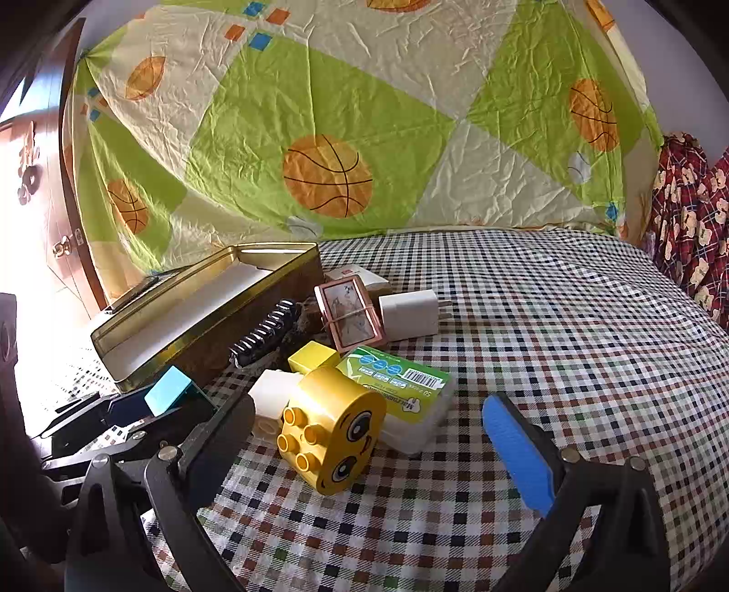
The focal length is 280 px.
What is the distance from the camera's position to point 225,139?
395mm

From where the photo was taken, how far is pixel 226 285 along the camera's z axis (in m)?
0.382

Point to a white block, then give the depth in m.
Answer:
[273, 396], 0.155 m

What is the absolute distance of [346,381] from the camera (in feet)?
0.412

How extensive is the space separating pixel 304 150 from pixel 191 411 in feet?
1.446

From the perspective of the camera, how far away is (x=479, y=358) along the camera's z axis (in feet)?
0.669

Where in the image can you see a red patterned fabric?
(687, 218)

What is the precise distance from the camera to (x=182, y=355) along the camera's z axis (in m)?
0.189

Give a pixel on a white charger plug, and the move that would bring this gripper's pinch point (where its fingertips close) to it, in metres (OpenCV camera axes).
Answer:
(410, 312), offset (0.033, -0.037, 0.093)

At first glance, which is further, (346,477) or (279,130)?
(279,130)

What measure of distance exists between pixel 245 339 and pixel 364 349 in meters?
0.090

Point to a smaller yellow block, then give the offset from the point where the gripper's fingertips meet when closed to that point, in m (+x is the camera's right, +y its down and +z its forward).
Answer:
[312,355], offset (-0.039, -0.007, 0.060)

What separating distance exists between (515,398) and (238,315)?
23.8 cm

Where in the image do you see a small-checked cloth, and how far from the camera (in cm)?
[546,342], 20.4 cm

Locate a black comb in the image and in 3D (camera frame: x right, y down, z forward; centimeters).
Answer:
(267, 334), at (-7.6, 1.6, 20.1)

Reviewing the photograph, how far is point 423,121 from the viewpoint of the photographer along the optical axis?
0.374 meters

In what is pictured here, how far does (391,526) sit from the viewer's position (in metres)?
0.107

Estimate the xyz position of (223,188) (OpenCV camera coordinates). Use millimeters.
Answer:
(-283, -244, 455)

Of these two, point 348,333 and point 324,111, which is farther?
point 324,111

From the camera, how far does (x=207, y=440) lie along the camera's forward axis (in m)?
0.071

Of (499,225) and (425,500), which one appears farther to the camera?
(499,225)

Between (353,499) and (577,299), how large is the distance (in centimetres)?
29.6

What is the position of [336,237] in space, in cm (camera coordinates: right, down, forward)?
(-6.0, -14.4, 51.4)
